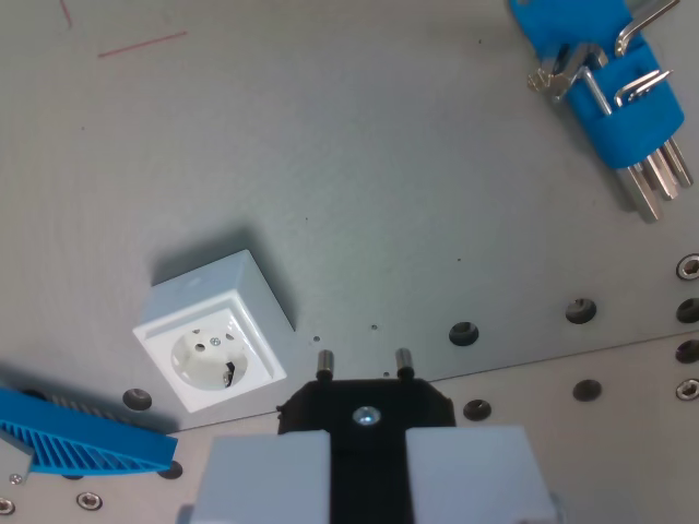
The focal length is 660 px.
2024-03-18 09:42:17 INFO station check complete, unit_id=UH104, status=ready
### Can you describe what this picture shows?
A gripper with pale jaws holds a black two-pin plug above a grey metal surface, with a white wall socket, a blue holder of hex keys and another blue ribbed part nearby.

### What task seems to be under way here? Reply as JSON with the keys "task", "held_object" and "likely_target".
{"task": "inserting a plug into a socket", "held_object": "black two-pin plug", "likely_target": "white wall socket"}

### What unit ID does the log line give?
UH104

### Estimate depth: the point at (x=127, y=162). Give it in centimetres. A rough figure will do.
35

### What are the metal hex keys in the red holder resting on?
The holder is blue, not red, and it rests on a grey metal surface.

